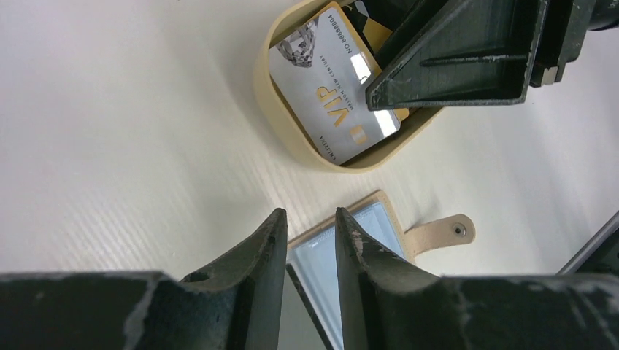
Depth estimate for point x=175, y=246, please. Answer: 18.5 cm
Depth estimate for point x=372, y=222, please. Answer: 22.2 cm
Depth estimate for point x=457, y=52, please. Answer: 16.3 cm
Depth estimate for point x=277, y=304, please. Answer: 10.3 cm
